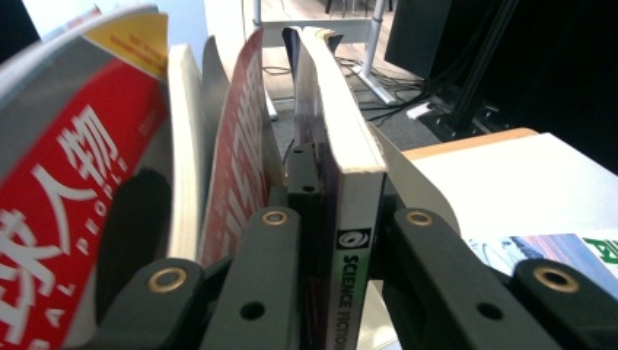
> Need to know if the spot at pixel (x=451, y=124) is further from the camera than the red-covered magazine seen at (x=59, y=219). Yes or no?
yes
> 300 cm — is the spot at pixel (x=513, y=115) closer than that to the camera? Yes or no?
yes
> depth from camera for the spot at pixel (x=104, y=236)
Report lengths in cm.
13.5
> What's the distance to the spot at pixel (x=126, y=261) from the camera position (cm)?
14.8
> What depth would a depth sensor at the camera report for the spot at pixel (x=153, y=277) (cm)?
6.0
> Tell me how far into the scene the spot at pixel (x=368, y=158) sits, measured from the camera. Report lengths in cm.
6.3
